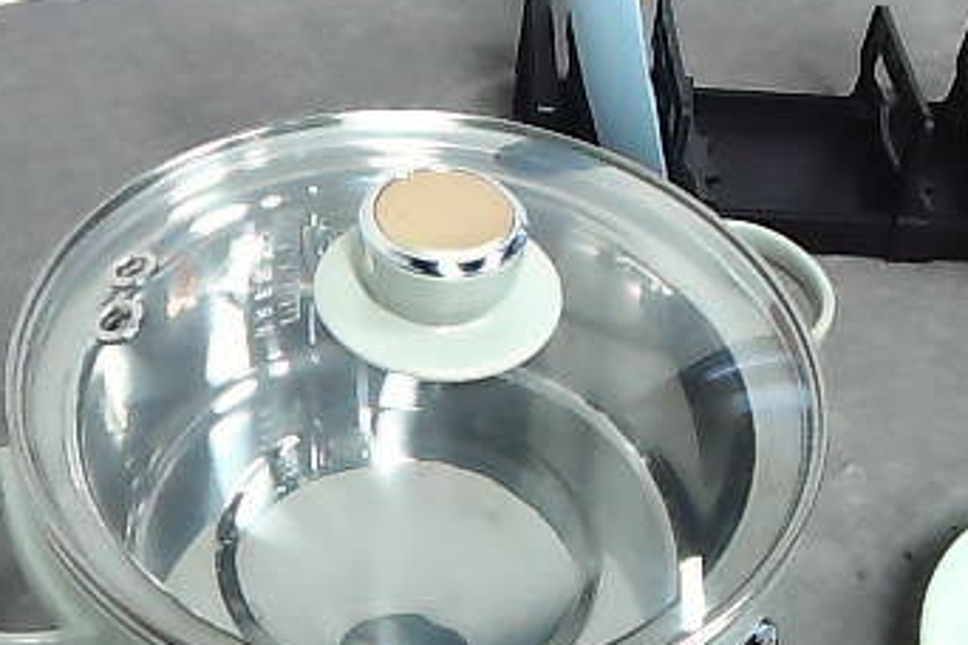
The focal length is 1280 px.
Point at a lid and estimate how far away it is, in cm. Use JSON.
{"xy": [343, 521], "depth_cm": 47.4}
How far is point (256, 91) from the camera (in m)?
0.717
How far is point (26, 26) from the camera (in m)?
0.741
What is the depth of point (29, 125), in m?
0.682
